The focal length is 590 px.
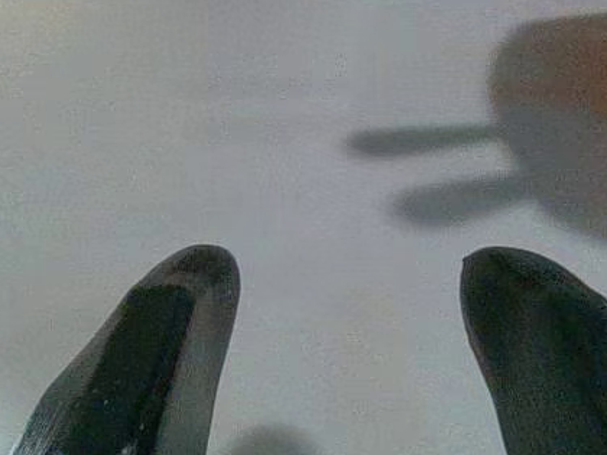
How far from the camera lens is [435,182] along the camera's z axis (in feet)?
0.633

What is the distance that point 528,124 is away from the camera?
211 millimetres

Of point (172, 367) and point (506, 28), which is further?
point (506, 28)

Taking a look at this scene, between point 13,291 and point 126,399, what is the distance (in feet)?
0.407

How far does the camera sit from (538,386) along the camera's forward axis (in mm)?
76

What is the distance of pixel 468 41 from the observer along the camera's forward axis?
25.3 cm

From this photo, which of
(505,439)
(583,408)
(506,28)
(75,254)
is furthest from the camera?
(506,28)

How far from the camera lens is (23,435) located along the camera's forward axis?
0.063m

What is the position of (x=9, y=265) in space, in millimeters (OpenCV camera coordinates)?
(-88, 11, 176)

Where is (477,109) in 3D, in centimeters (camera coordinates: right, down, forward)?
(6.5, -4.4, 21.9)

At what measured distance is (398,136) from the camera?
0.210 metres

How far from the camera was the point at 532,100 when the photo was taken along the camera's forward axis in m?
0.221

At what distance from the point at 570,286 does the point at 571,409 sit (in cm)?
1.6

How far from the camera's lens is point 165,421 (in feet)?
0.210

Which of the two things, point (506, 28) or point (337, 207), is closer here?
point (337, 207)

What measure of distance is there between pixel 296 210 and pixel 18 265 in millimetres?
85

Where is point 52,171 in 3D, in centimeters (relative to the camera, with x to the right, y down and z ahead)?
(-8.8, -2.0, 20.7)

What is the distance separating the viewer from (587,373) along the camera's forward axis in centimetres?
6.7

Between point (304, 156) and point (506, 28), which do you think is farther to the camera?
point (506, 28)

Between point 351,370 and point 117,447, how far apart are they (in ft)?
0.280

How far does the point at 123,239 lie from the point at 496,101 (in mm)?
143

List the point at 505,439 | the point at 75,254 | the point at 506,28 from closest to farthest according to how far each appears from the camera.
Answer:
the point at 505,439 → the point at 75,254 → the point at 506,28
